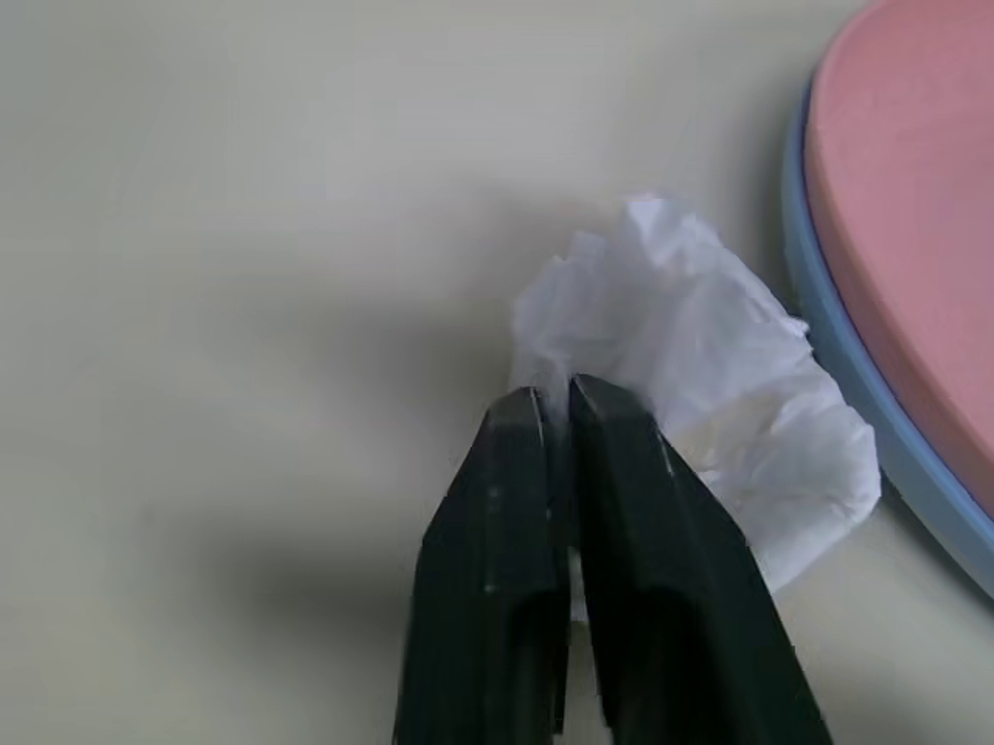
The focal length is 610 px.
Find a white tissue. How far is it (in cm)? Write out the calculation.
Position in the image: (654, 309)
Edge pixels: (553, 261), (870, 510)
Apparent span = √((870 − 553)² + (510 − 261)²) = 403 px
Physical span ≈ 6.3 cm
Distance = focal length × physical span ÷ apparent span = 610 × 6.3 ÷ 403 = 9.5 cm
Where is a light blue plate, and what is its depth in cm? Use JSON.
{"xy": [943, 505], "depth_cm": 10.0}
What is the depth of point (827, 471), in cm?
8.2
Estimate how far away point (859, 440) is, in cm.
8.2
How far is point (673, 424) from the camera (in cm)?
8.6
